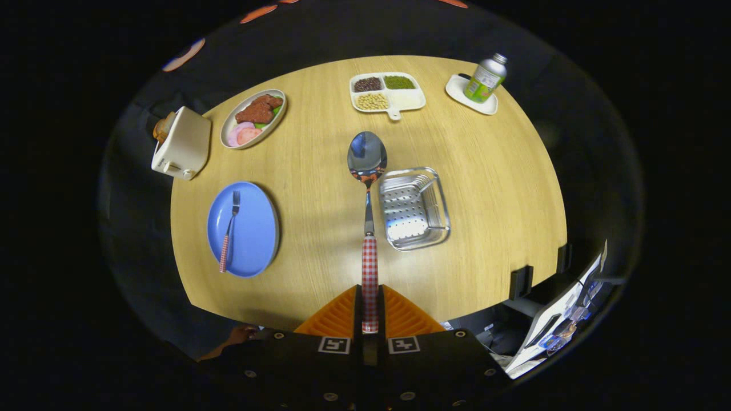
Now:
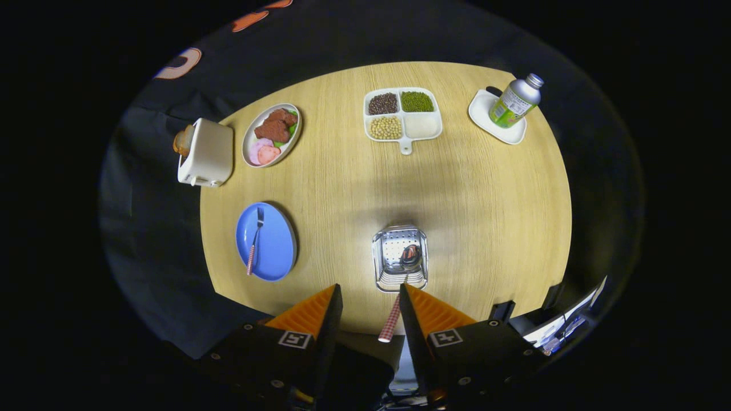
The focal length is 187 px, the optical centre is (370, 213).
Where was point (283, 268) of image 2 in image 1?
[263, 259]
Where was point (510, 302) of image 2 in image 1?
[527, 267]
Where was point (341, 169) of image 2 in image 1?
[328, 139]
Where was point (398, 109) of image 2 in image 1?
[382, 87]
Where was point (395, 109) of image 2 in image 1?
[380, 88]
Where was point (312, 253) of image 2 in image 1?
[297, 233]
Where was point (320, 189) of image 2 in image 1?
[305, 161]
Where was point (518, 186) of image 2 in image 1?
[503, 149]
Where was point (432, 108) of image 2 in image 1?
[413, 87]
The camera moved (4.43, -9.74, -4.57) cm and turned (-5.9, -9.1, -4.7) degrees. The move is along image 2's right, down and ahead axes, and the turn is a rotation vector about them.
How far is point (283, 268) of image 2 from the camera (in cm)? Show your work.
Same point in image 1: (263, 259)
Lens distortion: too large to triangulate
Depth ≈ 38.1 cm
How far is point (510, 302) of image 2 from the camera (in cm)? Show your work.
Same point in image 1: (527, 267)
Lens distortion: too large to triangulate
Depth ≈ 27.5 cm
